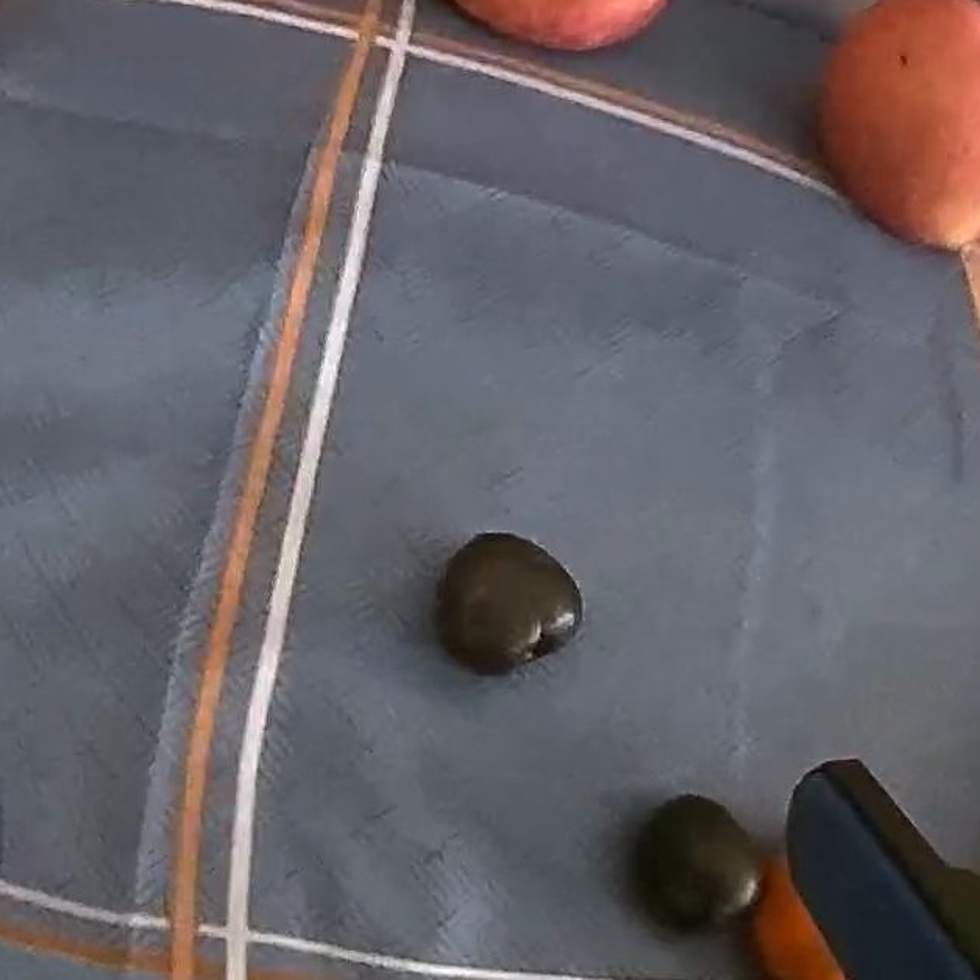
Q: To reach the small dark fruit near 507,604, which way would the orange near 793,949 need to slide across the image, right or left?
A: left
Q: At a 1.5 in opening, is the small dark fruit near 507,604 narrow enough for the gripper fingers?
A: yes
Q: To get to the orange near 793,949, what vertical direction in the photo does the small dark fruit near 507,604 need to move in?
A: down
